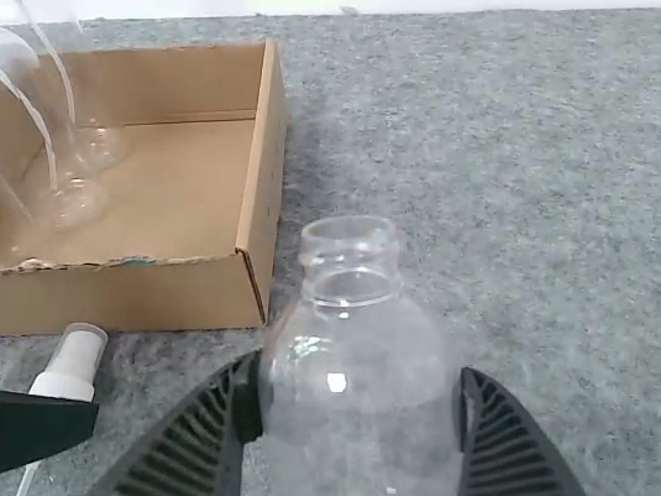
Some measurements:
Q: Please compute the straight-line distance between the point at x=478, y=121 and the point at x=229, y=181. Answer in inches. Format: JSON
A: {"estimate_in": 5.8}
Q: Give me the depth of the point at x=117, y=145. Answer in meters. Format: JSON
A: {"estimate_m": 0.342}
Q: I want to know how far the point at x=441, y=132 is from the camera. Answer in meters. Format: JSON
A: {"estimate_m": 0.321}
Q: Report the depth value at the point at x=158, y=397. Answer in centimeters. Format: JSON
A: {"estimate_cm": 23.0}
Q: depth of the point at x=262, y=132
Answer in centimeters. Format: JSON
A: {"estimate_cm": 25.3}
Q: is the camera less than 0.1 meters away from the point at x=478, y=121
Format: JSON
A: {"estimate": false}
